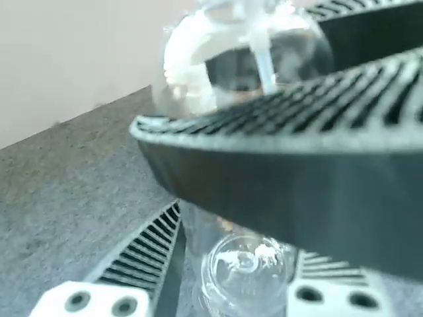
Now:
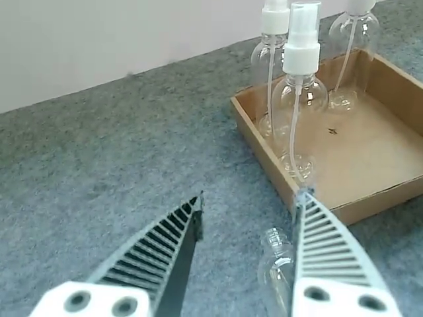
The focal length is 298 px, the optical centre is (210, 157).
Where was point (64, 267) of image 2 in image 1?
out of view
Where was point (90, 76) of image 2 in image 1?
[15, 132]
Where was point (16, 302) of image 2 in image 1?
out of view
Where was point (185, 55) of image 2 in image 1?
[111, 98]
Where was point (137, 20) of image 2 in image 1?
[55, 72]
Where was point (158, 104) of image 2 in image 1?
[88, 149]
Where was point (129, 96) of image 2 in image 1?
[58, 146]
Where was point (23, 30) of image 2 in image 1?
out of view
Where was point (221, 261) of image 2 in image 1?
hidden
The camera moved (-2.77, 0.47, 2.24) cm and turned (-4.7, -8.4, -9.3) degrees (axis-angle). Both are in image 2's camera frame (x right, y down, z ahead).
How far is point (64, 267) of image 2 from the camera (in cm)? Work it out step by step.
Match in image 1: out of view, so can't triangulate
Depth ≈ 25.5 cm
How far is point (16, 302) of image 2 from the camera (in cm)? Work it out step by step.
Match in image 1: out of view, so can't triangulate
Depth ≈ 24.2 cm
